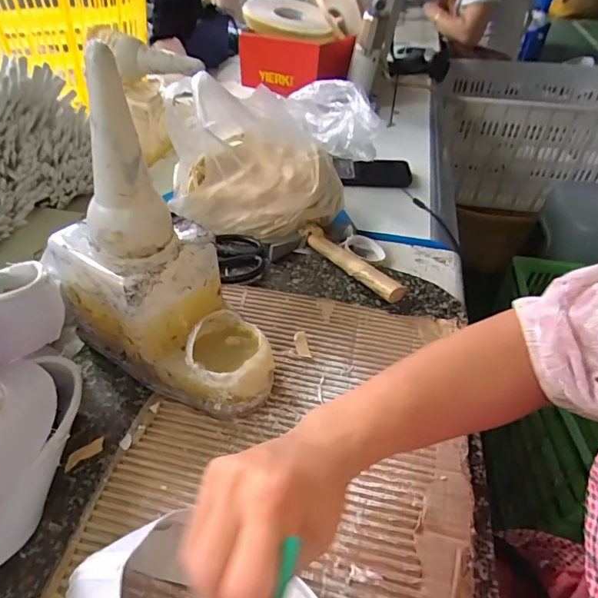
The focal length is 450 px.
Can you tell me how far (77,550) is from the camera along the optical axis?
0.943 ft

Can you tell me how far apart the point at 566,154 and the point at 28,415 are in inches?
67.67

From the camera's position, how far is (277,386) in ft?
1.345

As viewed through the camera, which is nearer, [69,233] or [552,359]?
[552,359]

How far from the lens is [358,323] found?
0.479 meters

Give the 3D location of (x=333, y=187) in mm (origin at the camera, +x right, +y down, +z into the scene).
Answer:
(46, -152, 619)

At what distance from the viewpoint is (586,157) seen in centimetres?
153.9

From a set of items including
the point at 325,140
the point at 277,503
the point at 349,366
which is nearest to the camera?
the point at 277,503

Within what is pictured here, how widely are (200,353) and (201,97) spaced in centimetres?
33.9

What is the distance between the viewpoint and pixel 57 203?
2.134 feet

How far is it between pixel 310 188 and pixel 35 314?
380 mm

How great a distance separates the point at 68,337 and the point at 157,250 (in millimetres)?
195

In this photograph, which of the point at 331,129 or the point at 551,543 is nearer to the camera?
the point at 551,543

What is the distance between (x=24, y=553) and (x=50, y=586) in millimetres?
35

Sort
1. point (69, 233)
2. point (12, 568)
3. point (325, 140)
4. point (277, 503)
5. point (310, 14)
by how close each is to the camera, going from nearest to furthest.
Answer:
1. point (277, 503)
2. point (12, 568)
3. point (69, 233)
4. point (325, 140)
5. point (310, 14)

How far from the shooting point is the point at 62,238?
14.69 inches

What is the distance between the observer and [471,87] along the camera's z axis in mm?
1822

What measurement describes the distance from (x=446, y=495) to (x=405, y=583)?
74 mm

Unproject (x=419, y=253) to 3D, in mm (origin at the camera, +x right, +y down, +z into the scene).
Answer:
(164, -63, 632)

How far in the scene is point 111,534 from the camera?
0.296m

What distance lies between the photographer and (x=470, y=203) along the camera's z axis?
1.680 m

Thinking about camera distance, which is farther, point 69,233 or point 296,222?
point 296,222

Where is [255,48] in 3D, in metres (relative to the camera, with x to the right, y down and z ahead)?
(-0.101, -0.568, 1.020)
